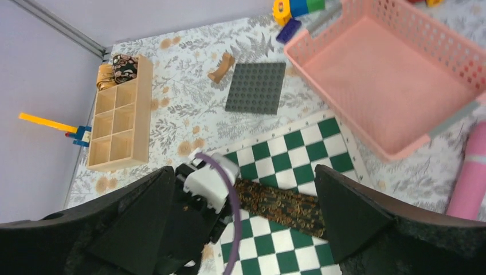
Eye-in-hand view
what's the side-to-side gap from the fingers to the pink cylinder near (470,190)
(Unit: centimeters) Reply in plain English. The left-right offset of the pink cylinder near (470,190) with respect to the end effector is 33.3 cm to the right.
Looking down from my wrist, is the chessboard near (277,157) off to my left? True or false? False.
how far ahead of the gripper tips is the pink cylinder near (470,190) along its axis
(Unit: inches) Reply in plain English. The forward offset of the pink cylinder near (470,190) from the gripper's fingertips along the gripper's pointing direction is 3.7 in.
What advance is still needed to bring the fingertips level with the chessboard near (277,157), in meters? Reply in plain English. In the pointing direction, the distance still to close between the jaws and the chessboard near (277,157) is 0.224 m.
